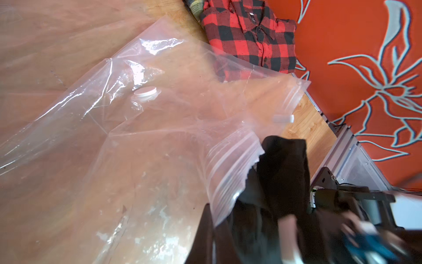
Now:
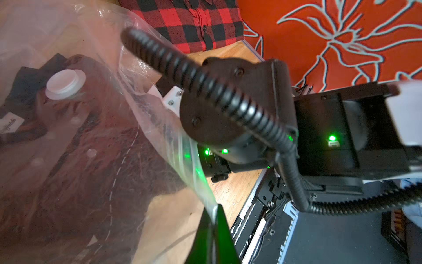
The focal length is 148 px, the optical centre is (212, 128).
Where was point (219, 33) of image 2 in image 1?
[276, 65]
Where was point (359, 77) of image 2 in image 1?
[403, 129]
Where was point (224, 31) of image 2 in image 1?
[280, 64]
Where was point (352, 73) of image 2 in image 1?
[396, 124]
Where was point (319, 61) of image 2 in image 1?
[363, 105]
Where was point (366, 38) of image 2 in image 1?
[417, 97]
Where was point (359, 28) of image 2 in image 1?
[412, 86]
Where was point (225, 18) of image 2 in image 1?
[283, 53]
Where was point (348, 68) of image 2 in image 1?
[393, 119]
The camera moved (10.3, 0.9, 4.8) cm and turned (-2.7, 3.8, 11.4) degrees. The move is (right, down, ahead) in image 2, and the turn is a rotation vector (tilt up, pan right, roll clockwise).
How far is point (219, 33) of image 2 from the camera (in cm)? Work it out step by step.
Same point in image 1: (276, 65)
Lens distortion: small, but non-square pixels can throw off triangulation
Estimated depth ≈ 40.3 cm
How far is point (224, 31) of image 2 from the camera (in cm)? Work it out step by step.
Same point in image 1: (280, 64)
Lens distortion: small, but non-square pixels can throw off triangulation
Estimated depth ≈ 41.0 cm
